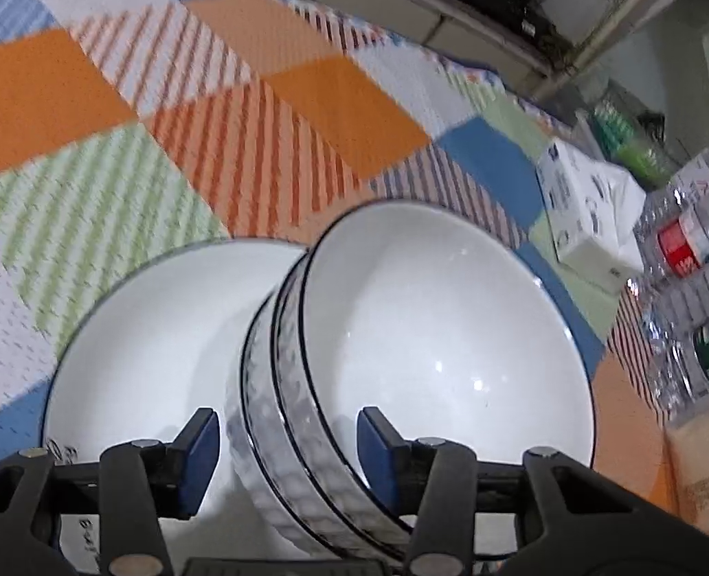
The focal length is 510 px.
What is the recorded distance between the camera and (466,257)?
0.188 meters

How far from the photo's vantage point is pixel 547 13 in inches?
56.41

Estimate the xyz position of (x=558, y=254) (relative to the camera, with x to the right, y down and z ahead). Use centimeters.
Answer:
(19.2, -3.2, 45.4)

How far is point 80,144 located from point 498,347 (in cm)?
25.5

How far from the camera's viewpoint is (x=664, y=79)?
178.3cm

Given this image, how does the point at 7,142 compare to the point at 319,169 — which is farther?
the point at 319,169

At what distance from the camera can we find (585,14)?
1.293m

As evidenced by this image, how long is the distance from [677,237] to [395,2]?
100.7 centimetres

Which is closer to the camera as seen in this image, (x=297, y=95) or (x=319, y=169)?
(x=319, y=169)

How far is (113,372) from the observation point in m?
0.176

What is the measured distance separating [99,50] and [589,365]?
0.462 metres

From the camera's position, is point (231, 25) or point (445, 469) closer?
point (445, 469)

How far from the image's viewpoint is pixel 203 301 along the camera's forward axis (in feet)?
0.698

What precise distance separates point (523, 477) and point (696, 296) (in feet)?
1.499

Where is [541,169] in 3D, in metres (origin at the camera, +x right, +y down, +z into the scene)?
(0.203, -0.126, 0.515)

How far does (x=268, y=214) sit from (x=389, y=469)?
0.728 feet

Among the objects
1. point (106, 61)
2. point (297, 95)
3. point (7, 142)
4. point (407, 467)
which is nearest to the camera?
point (407, 467)

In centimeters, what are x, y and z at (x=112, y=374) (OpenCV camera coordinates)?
(-9.0, 3.3, 17.5)

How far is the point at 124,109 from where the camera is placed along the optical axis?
297mm

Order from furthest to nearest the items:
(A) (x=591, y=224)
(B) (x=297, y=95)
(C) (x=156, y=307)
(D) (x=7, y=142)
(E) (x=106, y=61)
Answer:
(A) (x=591, y=224) → (B) (x=297, y=95) → (E) (x=106, y=61) → (D) (x=7, y=142) → (C) (x=156, y=307)

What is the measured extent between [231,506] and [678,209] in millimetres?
534

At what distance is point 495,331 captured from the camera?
19.4cm

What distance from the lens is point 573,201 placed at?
1.473 feet
